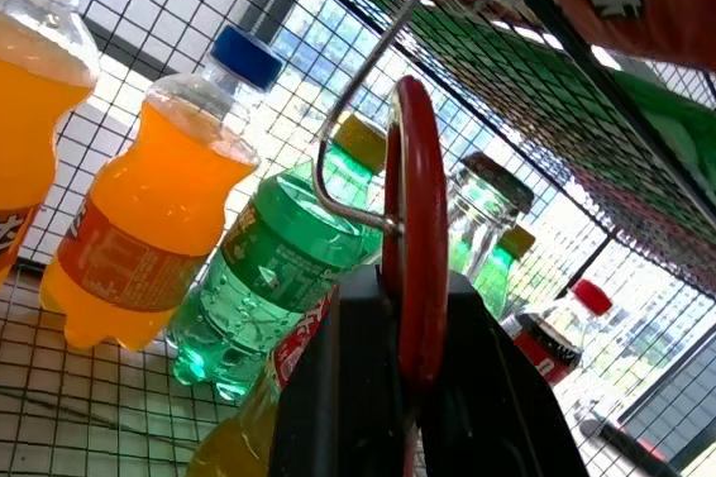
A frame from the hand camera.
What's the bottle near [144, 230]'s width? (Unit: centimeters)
I'd say 6.1 centimeters.

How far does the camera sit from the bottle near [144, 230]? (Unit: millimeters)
223 millimeters from the camera.

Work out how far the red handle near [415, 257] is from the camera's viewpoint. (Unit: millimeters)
That's 62 millimeters.

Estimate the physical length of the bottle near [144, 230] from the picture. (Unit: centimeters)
My estimate is 17.2 centimeters.

